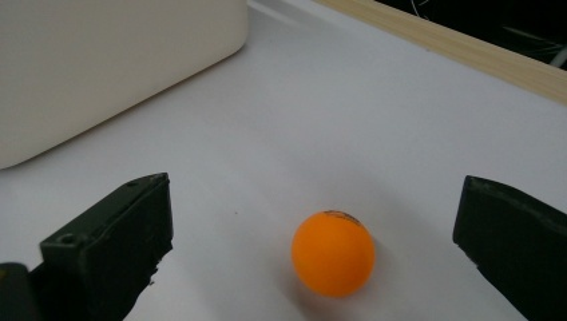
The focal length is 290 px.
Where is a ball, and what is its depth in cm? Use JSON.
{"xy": [333, 253], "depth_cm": 12.9}
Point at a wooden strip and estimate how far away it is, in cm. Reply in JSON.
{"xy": [468, 54], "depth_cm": 31.2}
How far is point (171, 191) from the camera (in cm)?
18.8
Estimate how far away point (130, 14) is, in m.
0.187
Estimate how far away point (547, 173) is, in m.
0.187
